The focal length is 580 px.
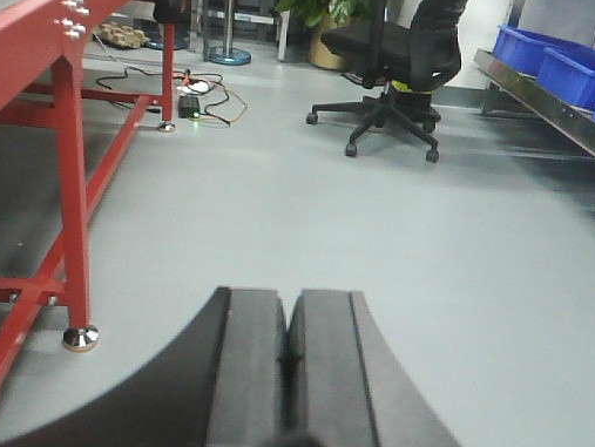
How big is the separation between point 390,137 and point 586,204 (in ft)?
2.844

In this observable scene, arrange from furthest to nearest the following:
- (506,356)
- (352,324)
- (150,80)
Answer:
1. (150,80)
2. (506,356)
3. (352,324)

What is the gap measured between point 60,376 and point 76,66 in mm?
671

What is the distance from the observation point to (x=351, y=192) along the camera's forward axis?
2188 millimetres

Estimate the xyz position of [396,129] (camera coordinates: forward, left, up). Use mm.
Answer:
(2842, -483, 461)

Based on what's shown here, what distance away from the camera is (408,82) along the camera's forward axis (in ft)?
7.901

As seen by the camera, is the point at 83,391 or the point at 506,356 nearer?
the point at 83,391

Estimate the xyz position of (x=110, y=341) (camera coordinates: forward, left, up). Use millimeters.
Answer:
(1374, 443, -282)

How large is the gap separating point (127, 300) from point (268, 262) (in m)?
0.432

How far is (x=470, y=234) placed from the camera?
204.5 cm

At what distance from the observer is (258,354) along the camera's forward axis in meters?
0.096

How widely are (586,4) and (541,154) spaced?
0.913m

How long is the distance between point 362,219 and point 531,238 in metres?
0.604

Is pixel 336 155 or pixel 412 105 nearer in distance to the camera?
pixel 336 155

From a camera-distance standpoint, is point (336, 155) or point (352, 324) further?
point (336, 155)

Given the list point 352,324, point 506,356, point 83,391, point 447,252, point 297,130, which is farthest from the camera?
point 297,130

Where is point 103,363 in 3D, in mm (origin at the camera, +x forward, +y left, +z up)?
(1318, 441, -318)

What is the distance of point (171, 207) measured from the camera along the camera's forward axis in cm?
192.7

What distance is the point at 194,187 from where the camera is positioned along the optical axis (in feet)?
6.757

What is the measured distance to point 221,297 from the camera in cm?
11.1

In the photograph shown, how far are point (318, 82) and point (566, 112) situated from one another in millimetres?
1440

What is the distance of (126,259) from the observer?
1.644 m

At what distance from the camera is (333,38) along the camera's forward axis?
8.089 ft
